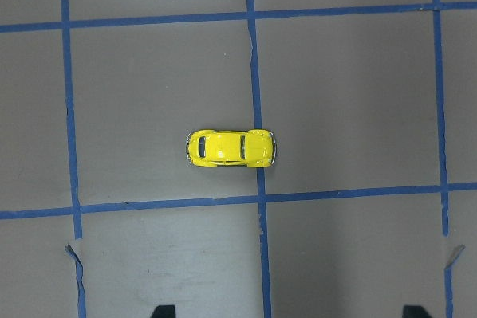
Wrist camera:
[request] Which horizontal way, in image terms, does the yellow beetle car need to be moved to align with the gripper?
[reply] right
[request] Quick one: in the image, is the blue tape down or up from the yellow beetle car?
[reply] up
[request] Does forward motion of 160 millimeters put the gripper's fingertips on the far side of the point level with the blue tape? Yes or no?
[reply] no
